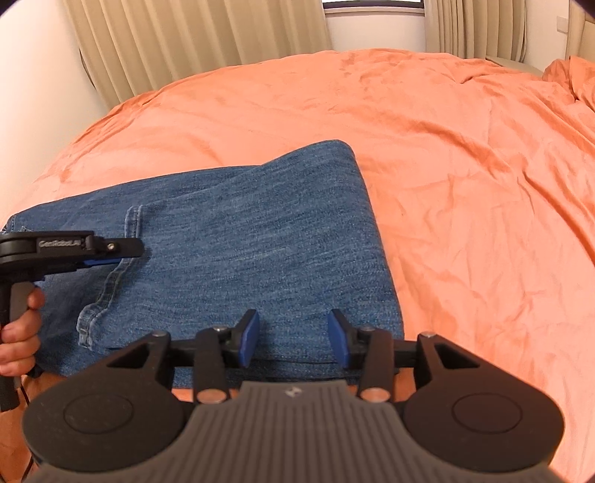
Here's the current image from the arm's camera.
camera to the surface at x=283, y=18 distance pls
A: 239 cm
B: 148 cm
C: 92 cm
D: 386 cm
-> C
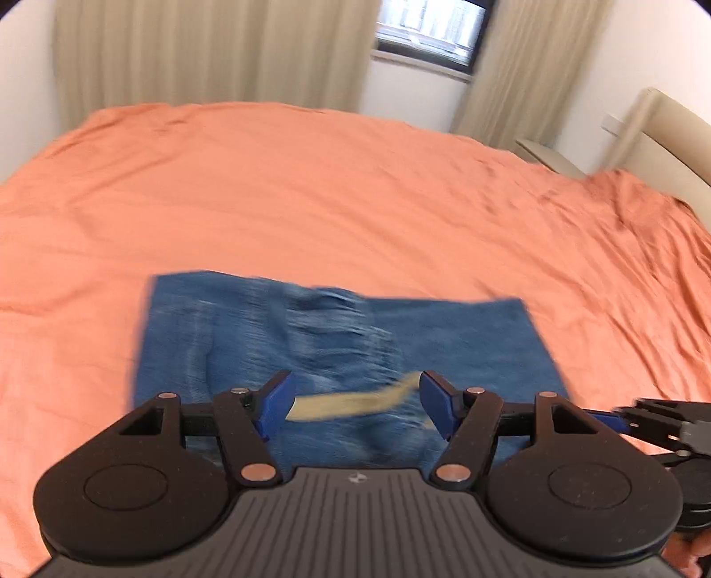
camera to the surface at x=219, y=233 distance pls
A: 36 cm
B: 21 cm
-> A
